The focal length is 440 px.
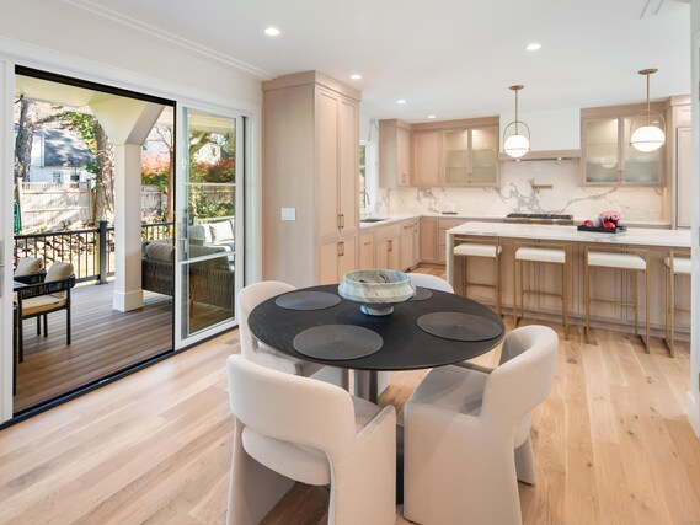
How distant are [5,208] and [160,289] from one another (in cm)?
278

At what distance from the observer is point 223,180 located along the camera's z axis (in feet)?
13.3

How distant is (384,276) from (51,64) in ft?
7.68

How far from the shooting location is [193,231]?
3.75 m

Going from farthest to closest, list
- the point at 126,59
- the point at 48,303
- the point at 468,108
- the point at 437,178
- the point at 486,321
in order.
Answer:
the point at 437,178 → the point at 468,108 → the point at 48,303 → the point at 126,59 → the point at 486,321

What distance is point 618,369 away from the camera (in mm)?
3410

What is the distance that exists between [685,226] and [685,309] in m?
2.28

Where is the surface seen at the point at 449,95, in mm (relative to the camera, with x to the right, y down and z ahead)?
(1217, -2054, 5415)

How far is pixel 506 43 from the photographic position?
356 centimetres

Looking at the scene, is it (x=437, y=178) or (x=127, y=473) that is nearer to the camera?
(x=127, y=473)

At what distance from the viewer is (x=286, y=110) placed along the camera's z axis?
426 centimetres

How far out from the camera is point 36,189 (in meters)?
6.99

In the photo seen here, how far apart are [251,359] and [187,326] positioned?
188 centimetres

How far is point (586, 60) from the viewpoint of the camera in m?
4.11

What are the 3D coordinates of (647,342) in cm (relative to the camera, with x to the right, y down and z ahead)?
(252, 68, 381)

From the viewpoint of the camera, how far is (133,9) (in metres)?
2.74

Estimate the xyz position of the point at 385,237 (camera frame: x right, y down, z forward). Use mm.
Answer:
(499, -349, 6221)

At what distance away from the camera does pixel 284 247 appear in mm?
4405

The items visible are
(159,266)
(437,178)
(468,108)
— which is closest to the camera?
(159,266)

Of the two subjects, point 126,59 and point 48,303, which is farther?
point 48,303

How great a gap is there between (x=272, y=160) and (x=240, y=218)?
67 cm

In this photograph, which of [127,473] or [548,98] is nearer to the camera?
[127,473]

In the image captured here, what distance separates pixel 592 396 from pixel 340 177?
2966mm
